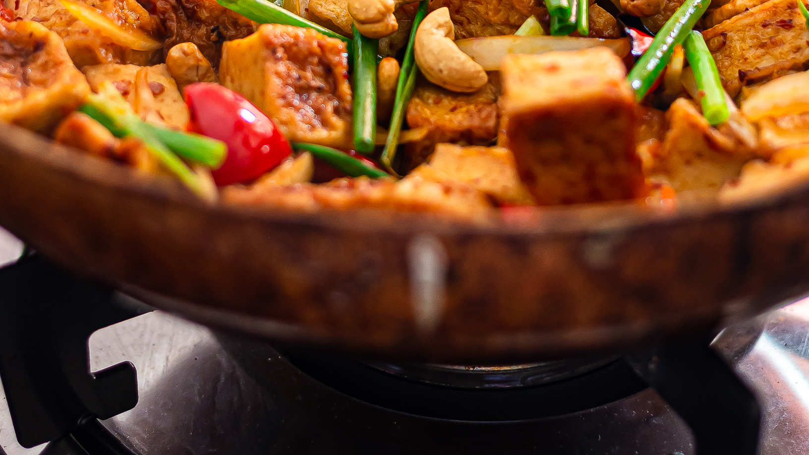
the sliced onion @ (x=532, y=44) depth: 0.366 m
